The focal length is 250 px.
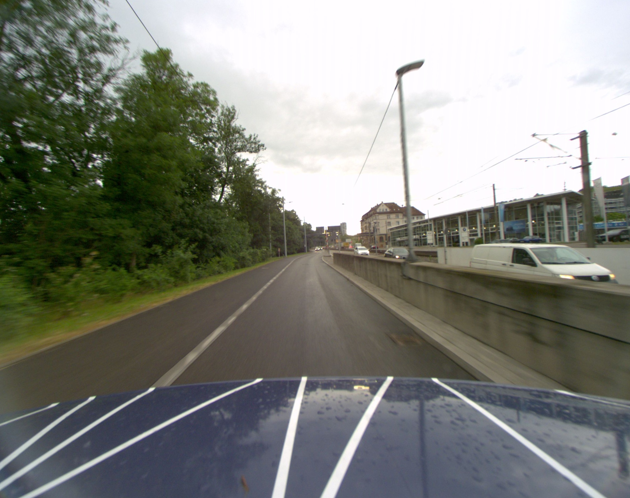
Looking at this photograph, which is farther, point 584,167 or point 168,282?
point 584,167

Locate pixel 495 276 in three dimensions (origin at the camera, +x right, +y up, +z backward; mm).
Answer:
(7470, -1125, -10865)

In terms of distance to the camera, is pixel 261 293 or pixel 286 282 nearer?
pixel 261 293

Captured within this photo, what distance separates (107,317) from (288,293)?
5444 millimetres

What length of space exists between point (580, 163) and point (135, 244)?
25449 millimetres

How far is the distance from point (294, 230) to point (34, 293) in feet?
187

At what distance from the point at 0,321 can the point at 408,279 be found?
27.8 ft

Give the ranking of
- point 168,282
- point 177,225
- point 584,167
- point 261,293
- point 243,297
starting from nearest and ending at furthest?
point 243,297, point 261,293, point 168,282, point 584,167, point 177,225

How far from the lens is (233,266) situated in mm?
19986

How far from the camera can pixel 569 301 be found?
943 centimetres

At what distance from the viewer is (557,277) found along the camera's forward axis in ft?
31.6

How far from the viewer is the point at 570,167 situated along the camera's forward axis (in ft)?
51.3

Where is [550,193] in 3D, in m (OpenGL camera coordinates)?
(43.74, 10.38, -49.36)

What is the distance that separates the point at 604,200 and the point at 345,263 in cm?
3729

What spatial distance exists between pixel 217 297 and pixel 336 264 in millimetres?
13022

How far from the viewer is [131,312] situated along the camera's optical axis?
7034 mm

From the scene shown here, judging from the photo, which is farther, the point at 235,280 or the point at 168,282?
the point at 235,280

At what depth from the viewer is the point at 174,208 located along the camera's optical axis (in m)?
16.2

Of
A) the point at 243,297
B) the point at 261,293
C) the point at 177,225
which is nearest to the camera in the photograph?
the point at 243,297

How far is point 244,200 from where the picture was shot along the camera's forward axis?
131ft

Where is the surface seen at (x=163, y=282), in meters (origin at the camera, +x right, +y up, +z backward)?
(-7.56, -1.64, -12.33)

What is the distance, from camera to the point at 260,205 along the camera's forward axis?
3984 cm

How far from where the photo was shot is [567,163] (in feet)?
51.2
